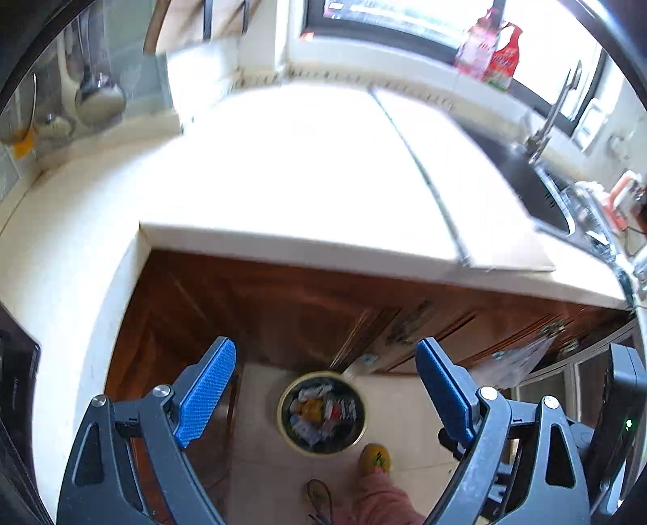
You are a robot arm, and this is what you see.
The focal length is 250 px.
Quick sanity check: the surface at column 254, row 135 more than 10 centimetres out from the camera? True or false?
True.
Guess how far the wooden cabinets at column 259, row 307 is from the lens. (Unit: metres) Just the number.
0.372
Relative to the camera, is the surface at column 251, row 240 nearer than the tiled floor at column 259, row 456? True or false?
True.
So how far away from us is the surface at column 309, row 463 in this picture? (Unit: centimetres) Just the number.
64.9
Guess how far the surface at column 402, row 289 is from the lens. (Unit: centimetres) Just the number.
27.1
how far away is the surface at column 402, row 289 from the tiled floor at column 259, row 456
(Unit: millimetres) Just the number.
751
